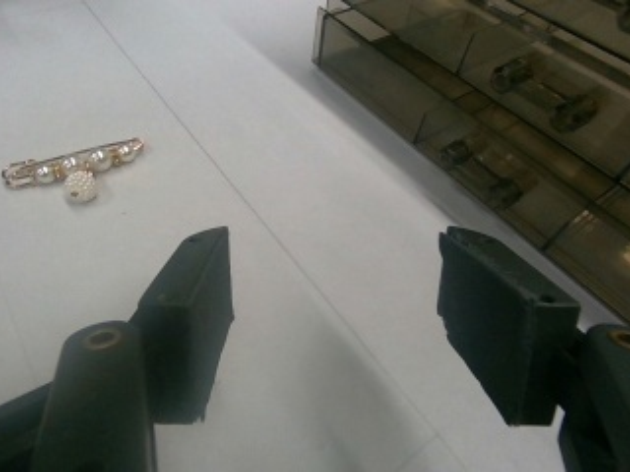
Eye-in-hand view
How far from the camera would you say point (345, 278) is in m?
Answer:
Somewhere near 0.161 m.
Verify: point (325, 217) has smaller depth from the camera than point (532, 290).
Answer:
No
How far does the camera sit from point (390, 317) in m?
Answer:
Maybe 0.153 m.
Could you estimate how far point (178, 413) is from the camera in m?
Answer:
0.072 m.
How much more remote from the camera is point (569, 183) than point (233, 427) in m?
Answer:
Around 0.034 m deeper.
